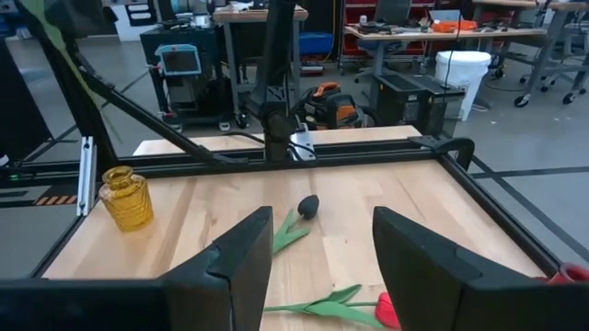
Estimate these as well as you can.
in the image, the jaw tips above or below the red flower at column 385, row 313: Above
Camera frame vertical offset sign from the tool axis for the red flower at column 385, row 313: Down
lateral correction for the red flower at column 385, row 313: Right
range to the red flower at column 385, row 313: 35 centimetres
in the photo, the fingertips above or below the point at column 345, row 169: Below
